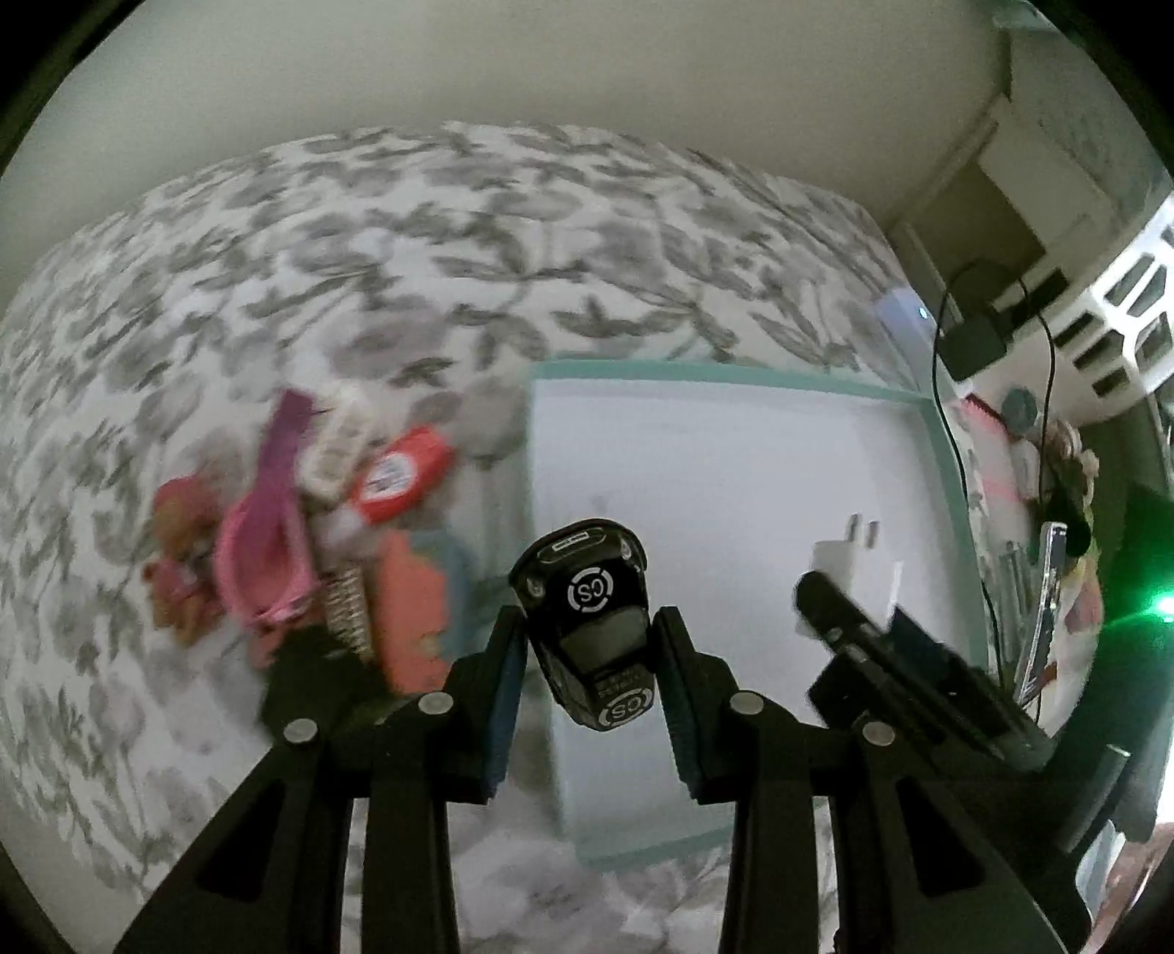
Scanning the picture left to right like English text, which would you reach first, the red tube or the black toy car?
the red tube
Assuming the lens faces north, is the pink handled toy west or east of the black toy car?
west
Does the pink handled toy fail to be farther from the camera than the black toy car?
no
